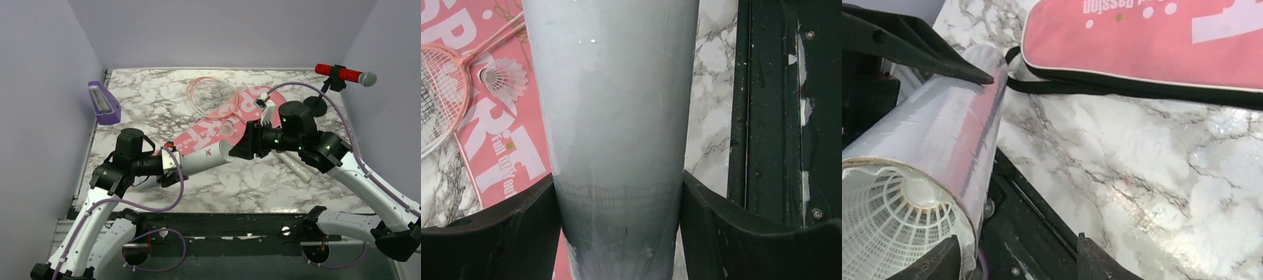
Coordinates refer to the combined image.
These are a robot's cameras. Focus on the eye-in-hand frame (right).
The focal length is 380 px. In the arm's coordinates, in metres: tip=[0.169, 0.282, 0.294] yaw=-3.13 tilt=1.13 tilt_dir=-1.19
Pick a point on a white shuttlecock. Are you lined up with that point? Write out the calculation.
White shuttlecock: pixel (879, 219)
Where the gripper would land, going straight down: (1202, 242)
Gap right in the picture ≈ -0.057 m
Gap up in the picture ≈ 0.013 m
Picture right, in the arm's axes = (cos(yaw), sin(yaw)) = (cos(-3.13), sin(-3.13)) = (-1.000, -0.012)
Picture up, in the arm's axes = (-sin(yaw), cos(yaw)) = (0.012, -1.000)
Move = gap right * picture right + gap up * picture up = -0.057 * (-1.000, -0.012) + 0.013 * (0.012, -1.000) = (0.057, -0.012) m
New position = tip + move = (0.169, 0.282) + (0.057, -0.012) = (0.226, 0.270) m
Length of the move = sqrt(0.057^2 + (-0.012)^2) = 0.058 m
Lined up (within 0.02 m)? 0.058 >= 0.02, so no
